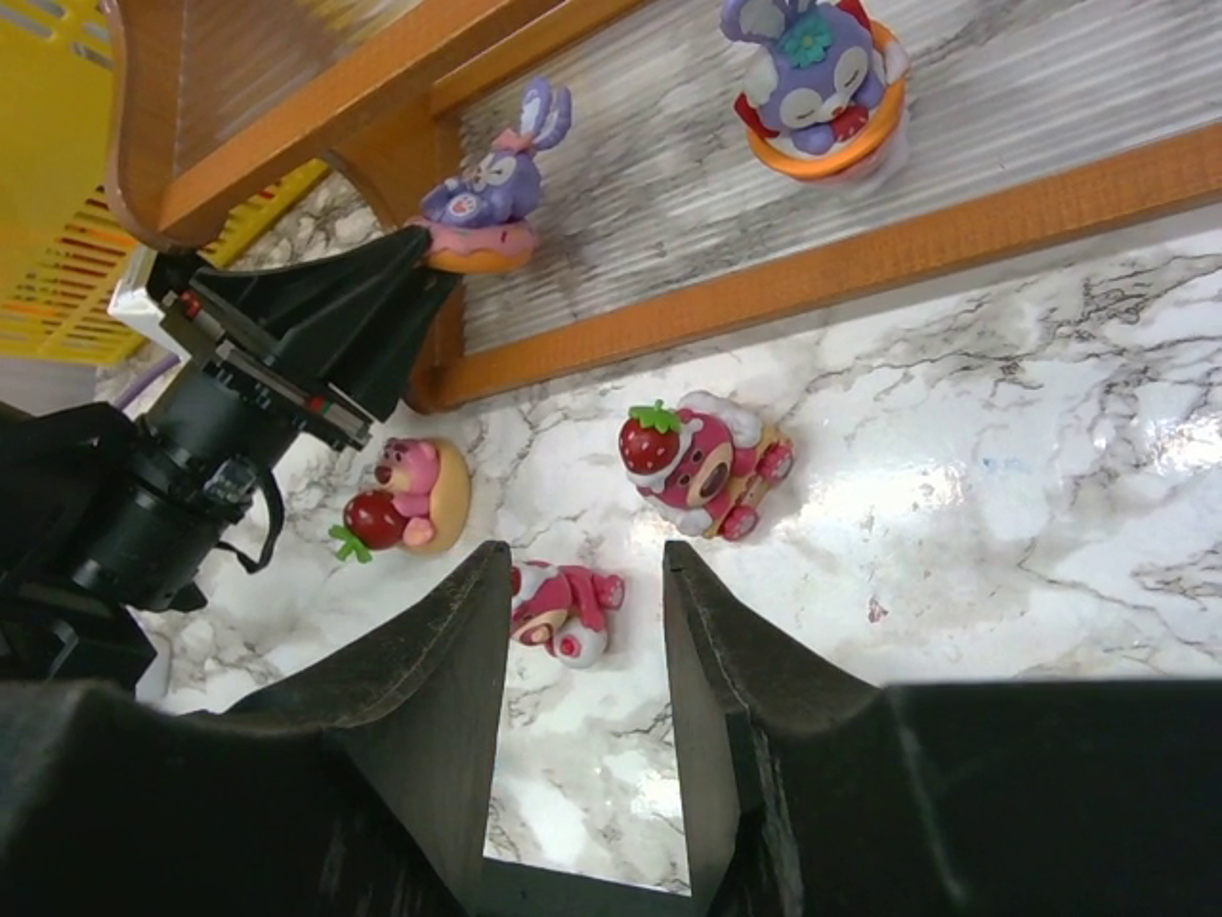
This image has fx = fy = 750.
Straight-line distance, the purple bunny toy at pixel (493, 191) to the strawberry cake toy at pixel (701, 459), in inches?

roughly 6.1 in

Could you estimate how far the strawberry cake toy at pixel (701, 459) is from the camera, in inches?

roughly 10.4 in

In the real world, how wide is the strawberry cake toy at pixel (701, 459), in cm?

roughly 5.0 cm

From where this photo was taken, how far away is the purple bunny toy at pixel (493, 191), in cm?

roughly 32.5 cm

